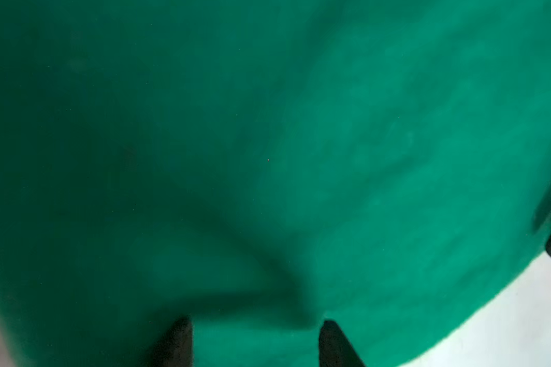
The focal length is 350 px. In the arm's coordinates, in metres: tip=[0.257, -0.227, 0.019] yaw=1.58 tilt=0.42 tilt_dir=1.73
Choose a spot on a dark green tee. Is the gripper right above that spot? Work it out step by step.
Dark green tee: at (247, 81)
Spot straight below the gripper: (239, 322)
Gap right in the picture ≈ 0.000 m
Gap up in the picture ≈ 0.068 m
Picture right, in the arm's axes = (cos(yaw), sin(yaw)) = (cos(1.58), sin(1.58)) = (-0.009, 1.000)
Picture up, in the arm's axes = (-sin(yaw), cos(yaw)) = (-1.000, -0.009)
Move = gap right × picture right + gap up × picture up = 0.000 × (-0.009, 1.000) + 0.068 × (-1.000, -0.009) = (-0.068, -0.001) m
New position = tip + move = (0.257, -0.227) + (-0.068, -0.001) = (0.189, -0.228) m
Distance to move = √((-0.068)² + (-0.001)²) = 0.068 m
Lined up (within 0.02 m)? 0.068 ≥ 0.02, so no
